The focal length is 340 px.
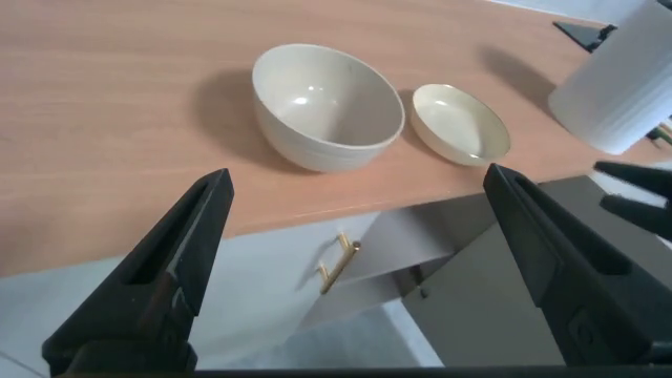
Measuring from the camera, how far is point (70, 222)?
0.647ft

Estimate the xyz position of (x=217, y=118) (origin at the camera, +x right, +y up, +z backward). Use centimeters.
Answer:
(-10.0, 6.4, -29.6)

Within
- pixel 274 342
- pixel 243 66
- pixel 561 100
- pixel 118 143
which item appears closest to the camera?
pixel 118 143

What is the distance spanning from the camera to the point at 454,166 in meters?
0.37

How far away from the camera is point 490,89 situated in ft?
1.86

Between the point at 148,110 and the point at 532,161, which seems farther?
the point at 532,161

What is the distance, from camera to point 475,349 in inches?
31.52

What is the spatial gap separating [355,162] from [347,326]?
2.781 feet

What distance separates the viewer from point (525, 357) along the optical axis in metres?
0.69

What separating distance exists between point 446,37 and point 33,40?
64.3cm

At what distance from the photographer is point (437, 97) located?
0.45m

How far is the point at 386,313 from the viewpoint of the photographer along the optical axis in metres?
1.08

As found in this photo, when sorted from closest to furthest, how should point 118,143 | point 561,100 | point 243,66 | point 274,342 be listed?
point 118,143 → point 243,66 → point 561,100 → point 274,342

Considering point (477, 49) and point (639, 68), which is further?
point (477, 49)

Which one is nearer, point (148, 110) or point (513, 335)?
point (148, 110)

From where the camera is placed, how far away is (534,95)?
619 millimetres

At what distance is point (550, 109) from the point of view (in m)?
0.60

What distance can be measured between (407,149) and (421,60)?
0.847 ft

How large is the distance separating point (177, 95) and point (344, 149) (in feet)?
0.53

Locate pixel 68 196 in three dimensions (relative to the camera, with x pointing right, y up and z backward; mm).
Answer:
(-160, -2, -206)

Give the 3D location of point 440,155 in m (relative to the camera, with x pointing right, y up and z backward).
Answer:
(0.115, 0.040, -0.373)

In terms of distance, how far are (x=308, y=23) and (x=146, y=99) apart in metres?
0.29

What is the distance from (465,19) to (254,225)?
2.672ft
